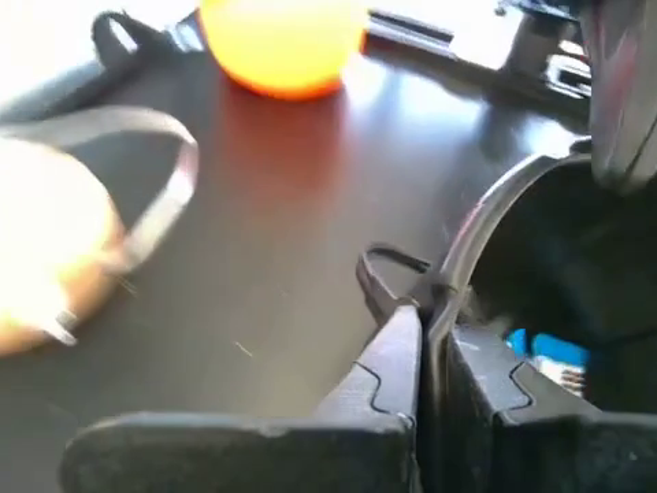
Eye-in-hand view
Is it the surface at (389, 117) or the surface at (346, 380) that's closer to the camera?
surface at (346, 380)

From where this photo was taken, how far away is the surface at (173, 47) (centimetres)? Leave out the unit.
47.3

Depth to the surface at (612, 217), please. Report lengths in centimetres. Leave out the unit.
15.5

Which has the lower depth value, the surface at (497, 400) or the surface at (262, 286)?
surface at (497, 400)

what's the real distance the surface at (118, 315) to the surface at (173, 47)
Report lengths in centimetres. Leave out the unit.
31.3

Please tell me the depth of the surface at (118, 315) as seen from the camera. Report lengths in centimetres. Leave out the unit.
28.7

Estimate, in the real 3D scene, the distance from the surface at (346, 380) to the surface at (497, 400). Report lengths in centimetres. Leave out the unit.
2.2

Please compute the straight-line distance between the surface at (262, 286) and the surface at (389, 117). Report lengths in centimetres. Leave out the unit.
23.1

